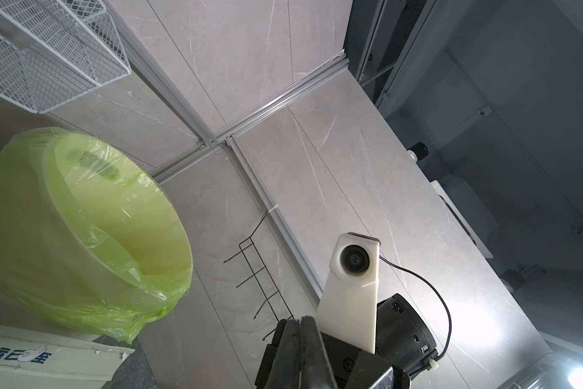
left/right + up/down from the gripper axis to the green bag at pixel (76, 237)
23 cm left, 5 cm down.
